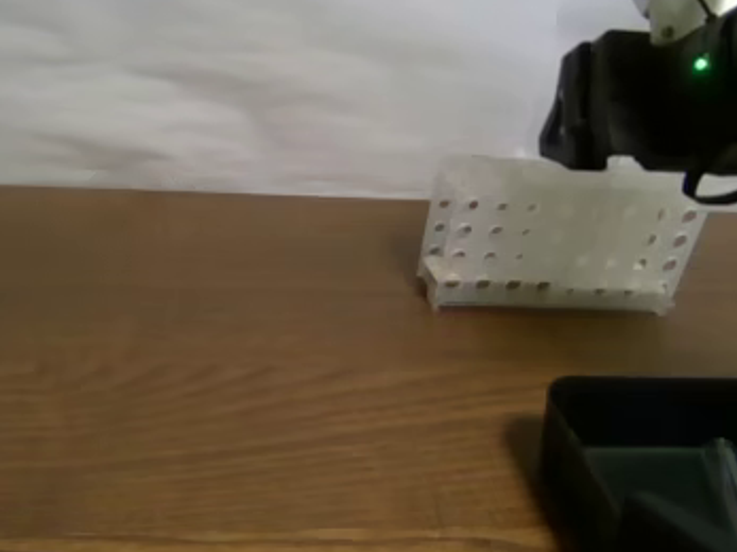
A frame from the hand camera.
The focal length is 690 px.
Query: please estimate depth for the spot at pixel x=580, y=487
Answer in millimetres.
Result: 325
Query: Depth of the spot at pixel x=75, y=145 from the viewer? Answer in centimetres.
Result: 57.4
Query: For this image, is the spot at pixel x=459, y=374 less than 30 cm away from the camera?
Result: no
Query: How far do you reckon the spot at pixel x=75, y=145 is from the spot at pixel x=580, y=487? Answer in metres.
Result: 0.479
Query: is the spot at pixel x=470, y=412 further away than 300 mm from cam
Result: yes
